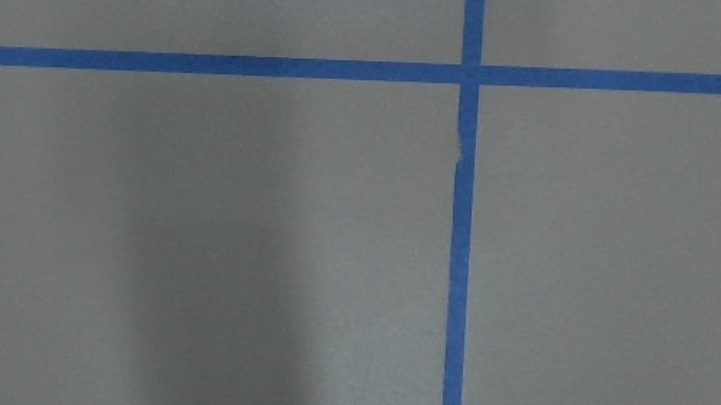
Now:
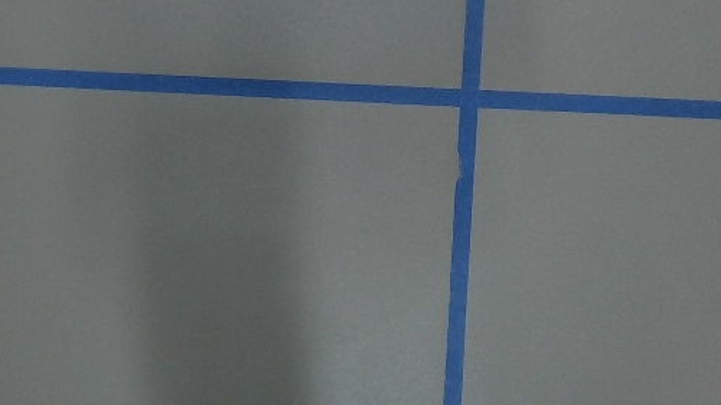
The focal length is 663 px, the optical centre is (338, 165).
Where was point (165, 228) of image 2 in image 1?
[150, 214]
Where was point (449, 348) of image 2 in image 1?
[449, 340]
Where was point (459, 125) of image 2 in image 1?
[459, 103]
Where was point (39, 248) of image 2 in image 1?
[19, 235]
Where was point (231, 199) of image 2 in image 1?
[219, 183]
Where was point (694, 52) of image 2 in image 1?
[711, 24]
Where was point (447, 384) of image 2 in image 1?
[447, 377]
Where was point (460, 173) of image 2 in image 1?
[461, 155]
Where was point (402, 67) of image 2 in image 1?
[398, 43]
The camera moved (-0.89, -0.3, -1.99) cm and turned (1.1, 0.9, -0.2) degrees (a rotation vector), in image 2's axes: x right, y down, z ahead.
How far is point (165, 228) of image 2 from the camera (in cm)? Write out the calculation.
Same point in image 1: (150, 214)
Lens distortion: small
With the camera's turn undone = (150, 214) rotated by (-1.1, -0.9, 0.2) degrees = (138, 226)
Shift in x = 138 - 165 = -27 px
Pixels from centre = 138 - 338 = -200 px
Depth = (focal length * move right - pixels from centre * move ahead) / shift = (663 * (-0.89) - (-200) * (-1.99)) / (-27) = (-590.07 - 398) / (-27) = -988.07 / (-27) = 36.6 cm
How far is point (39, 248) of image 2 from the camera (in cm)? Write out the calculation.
Same point in image 1: (19, 235)
Lens distortion: small
With the camera's turn undone = (19, 235) rotated by (-1.1, -0.9, 0.2) degrees = (5, 247)
Shift in x = 5 - 39 = -34 px
Pixels from centre = 5 - 338 = -333 px
Depth = (focal length * move right - pixels from centre * move ahead) / shift = (663 * (-0.89) - (-333) * (-1.99)) / (-34) = (-590.07 - 662.67) / (-34) = -1252.74 / (-34) = 36.8 cm
